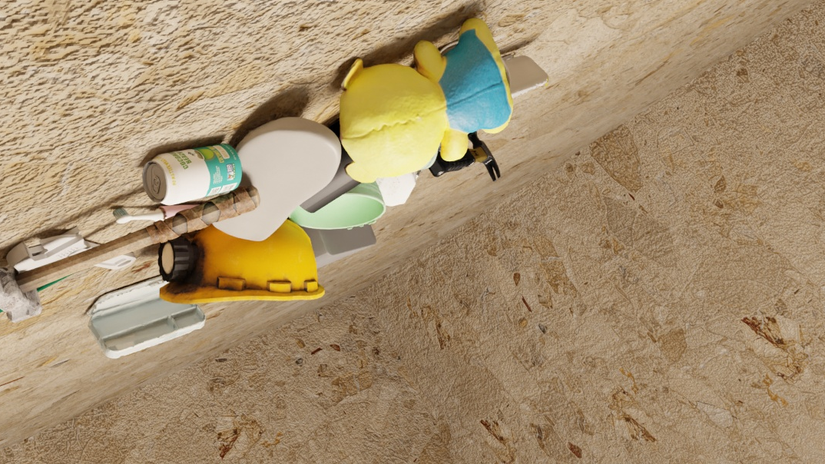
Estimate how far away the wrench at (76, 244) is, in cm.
90.7
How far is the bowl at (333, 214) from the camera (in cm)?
108.7
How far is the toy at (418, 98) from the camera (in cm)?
80.4
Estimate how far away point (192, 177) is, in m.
0.739
